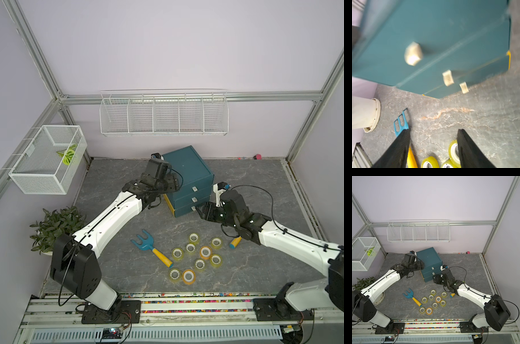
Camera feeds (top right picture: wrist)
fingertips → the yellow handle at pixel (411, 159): 245 millimeters
